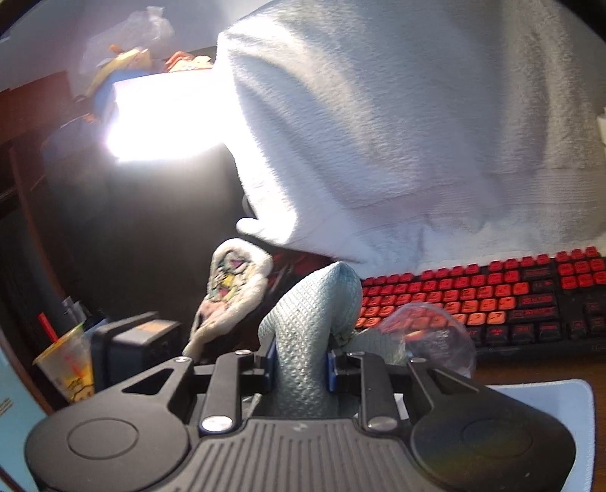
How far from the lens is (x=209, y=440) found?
0.162ft

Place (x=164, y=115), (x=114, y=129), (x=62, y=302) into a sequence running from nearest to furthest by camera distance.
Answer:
1. (x=114, y=129)
2. (x=164, y=115)
3. (x=62, y=302)

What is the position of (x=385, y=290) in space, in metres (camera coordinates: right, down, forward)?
(0.101, 0.018, 0.324)

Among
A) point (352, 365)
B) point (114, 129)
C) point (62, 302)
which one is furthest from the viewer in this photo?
point (62, 302)

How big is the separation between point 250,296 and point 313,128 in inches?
8.33

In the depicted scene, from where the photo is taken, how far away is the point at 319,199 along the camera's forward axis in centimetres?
35.6

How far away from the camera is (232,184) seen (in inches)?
19.43

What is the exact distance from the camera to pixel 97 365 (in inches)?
4.19

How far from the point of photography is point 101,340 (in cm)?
11.0

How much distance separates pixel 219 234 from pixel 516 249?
0.449 metres

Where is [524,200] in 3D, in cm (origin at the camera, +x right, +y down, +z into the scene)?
(25.2, -8.4, 23.3)

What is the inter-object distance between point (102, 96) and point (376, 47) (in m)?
0.477

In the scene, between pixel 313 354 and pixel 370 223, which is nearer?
pixel 313 354

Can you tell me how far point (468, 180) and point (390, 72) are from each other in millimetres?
144

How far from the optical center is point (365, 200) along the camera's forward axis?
34.0cm

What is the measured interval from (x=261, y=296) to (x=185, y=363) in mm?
222

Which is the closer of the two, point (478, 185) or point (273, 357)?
point (273, 357)

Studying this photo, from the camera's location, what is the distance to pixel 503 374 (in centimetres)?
16.3

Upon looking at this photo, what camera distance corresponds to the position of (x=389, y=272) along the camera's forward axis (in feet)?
1.217

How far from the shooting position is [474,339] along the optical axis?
19.2 centimetres

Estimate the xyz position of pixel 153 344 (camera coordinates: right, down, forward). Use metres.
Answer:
(-0.080, 0.037, 0.135)

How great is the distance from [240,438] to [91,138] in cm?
49.1

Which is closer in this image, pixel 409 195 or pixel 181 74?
pixel 409 195
